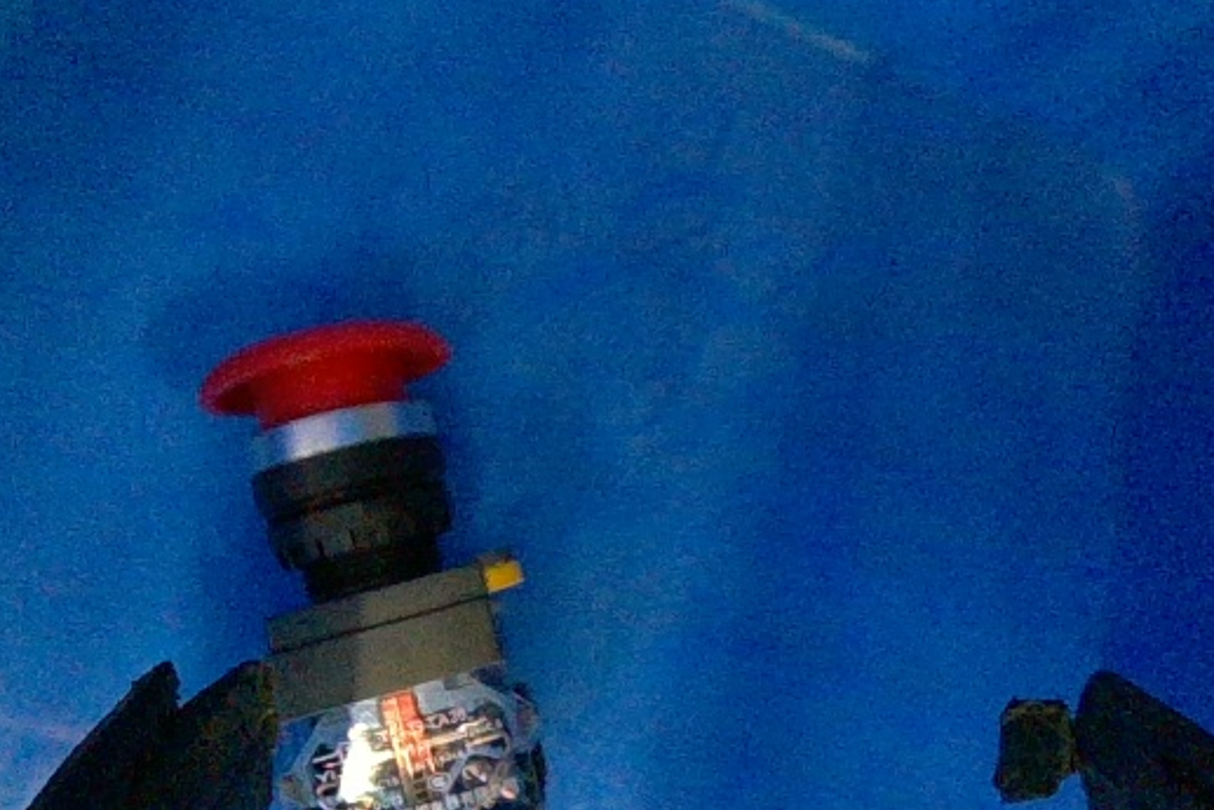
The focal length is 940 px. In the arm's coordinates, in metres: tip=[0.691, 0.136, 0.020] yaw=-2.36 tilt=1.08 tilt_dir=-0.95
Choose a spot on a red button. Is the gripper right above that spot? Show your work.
Red button: at (381, 618)
Going straight down, the gripper lands at: (536, 797)
Error right in the picture ≈ -0.028 m
Error up in the picture ≈ 0.020 m
Picture right, in the arm's axes = (cos(yaw), sin(yaw)) = (cos(-2.36), sin(-2.36)) = (-0.710, -0.704)
Picture up, in the arm's axes = (-sin(yaw), cos(yaw)) = (0.704, -0.710)
Move = error right * picture right + error up * picture up = -0.028 * (-0.710, -0.704) + 0.020 * (0.704, -0.710) = (0.034, 0.006) m
Target = tip + move = (0.691, 0.136) + (0.034, 0.006) = (0.725, 0.142) m
Distance to move = sqrt(0.034^2 + 0.006^2) = 0.035 m
Lined up (within 0.02 m)? 0.035 >= 0.02, so no
